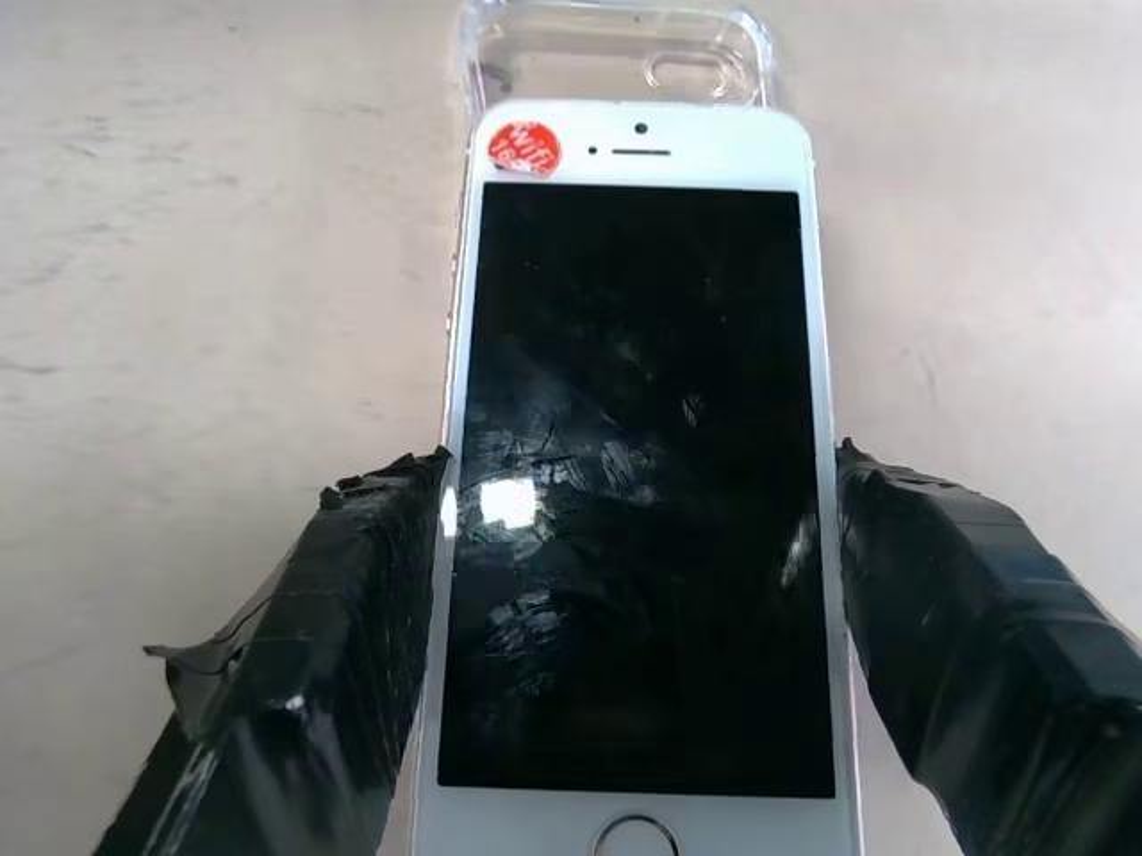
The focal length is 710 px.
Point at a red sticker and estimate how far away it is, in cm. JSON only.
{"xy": [525, 147], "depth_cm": 11.4}
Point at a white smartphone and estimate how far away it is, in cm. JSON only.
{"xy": [639, 696], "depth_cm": 9.1}
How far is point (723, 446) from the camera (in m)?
0.10
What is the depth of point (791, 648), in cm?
9.2
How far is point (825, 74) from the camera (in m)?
0.14
